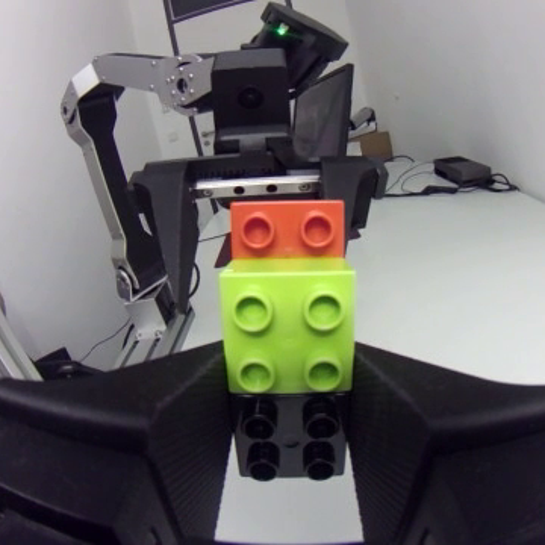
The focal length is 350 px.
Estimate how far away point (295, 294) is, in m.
0.083
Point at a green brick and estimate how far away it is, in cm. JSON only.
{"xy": [286, 295], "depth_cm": 8.3}
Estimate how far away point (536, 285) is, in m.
0.460
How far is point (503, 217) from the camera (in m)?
0.726
